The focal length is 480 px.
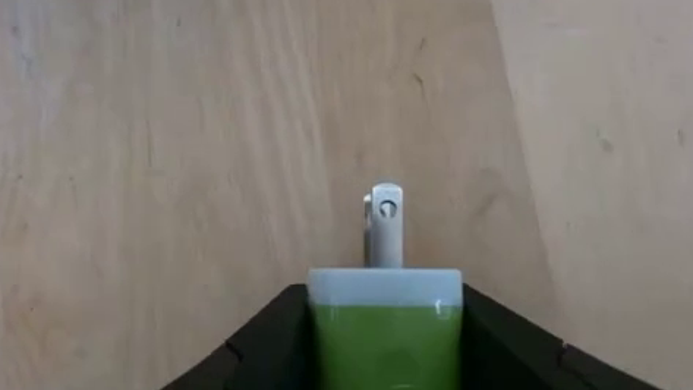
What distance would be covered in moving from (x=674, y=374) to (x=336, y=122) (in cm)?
9.9

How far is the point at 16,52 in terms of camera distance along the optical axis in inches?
5.46

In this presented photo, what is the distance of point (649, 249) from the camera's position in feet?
0.364

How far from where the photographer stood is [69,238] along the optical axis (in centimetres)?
12.7

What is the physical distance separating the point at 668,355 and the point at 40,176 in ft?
0.549

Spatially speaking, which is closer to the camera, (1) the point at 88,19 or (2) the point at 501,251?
(2) the point at 501,251

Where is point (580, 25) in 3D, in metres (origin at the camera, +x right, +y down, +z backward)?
(0.059, -0.042, -0.122)

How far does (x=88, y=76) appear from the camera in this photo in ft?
0.442

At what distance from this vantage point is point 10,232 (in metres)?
0.129

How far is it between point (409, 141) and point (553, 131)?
0.115ft

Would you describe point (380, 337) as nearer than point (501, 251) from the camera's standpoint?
Yes

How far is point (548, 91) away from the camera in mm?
120

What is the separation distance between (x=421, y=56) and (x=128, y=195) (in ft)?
0.286

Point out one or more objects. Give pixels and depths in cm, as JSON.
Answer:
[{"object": "green plug adapter", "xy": [384, 374], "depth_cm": 8.3}]

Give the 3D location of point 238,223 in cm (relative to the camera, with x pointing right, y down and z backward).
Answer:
(-2.8, 0.8, -12.2)

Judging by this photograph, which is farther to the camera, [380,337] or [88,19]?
[88,19]

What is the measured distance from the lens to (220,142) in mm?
127

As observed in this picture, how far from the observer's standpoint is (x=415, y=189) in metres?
0.119
